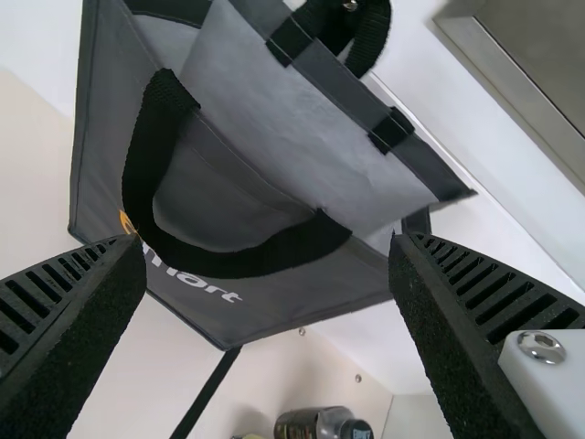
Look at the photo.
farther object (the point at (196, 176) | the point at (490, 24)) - The point at (490, 24)
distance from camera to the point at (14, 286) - 82 millimetres
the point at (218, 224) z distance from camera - 268 millimetres
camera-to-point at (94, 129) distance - 292 millimetres
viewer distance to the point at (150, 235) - 285 millimetres
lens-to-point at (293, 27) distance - 290 millimetres
